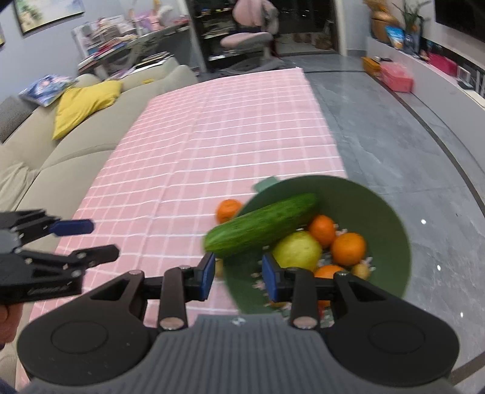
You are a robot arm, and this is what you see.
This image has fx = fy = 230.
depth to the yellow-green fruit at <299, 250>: 231 millimetres
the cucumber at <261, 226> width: 38 millimetres
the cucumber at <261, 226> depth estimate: 217 millimetres
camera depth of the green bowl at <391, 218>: 209 millimetres
